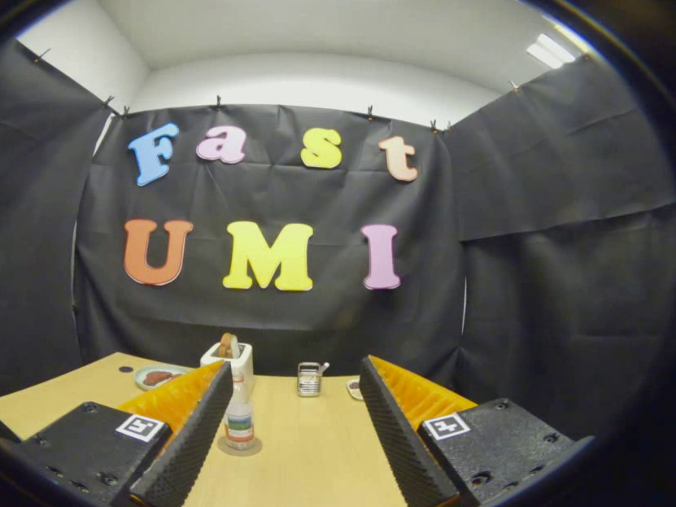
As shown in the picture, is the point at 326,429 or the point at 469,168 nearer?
the point at 326,429

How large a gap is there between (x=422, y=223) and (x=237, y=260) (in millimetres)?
824

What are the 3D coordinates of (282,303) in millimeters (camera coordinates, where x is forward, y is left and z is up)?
(978, 206, -219)

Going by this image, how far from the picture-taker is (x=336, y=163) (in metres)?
1.18

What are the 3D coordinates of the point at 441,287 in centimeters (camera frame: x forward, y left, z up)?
(110.3, -45.7, -16.5)

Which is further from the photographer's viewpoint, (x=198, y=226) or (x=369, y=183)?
(x=369, y=183)

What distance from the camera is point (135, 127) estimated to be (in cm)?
105.9

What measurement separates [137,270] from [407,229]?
3.885ft

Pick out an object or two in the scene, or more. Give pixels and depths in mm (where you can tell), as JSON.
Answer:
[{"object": "small clear bottle", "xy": [239, 418]}, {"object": "small glass cup", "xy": [309, 379]}, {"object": "plate", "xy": [140, 380], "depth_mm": 568}, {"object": "white holder", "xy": [230, 356], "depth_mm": 660}, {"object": "small dish", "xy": [354, 389]}, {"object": "wooden table", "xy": [303, 462]}]

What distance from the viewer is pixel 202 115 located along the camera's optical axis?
1144 millimetres

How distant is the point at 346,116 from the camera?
1274 mm

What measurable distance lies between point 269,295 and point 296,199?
0.47 metres

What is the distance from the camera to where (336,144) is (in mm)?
1209

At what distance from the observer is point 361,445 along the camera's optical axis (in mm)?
445

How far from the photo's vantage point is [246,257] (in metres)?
1.00

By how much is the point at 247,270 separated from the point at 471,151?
4.016ft

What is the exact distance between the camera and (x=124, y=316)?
835 mm

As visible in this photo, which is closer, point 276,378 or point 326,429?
point 326,429
